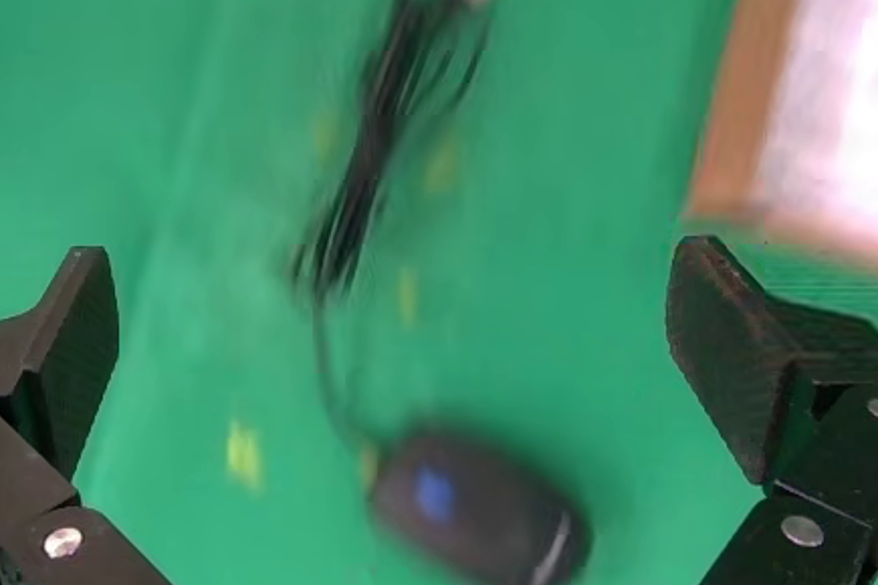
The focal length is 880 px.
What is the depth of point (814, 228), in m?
0.435
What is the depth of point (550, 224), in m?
0.404
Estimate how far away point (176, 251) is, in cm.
36.8
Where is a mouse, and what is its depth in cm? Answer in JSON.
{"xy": [475, 507], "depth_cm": 38.4}
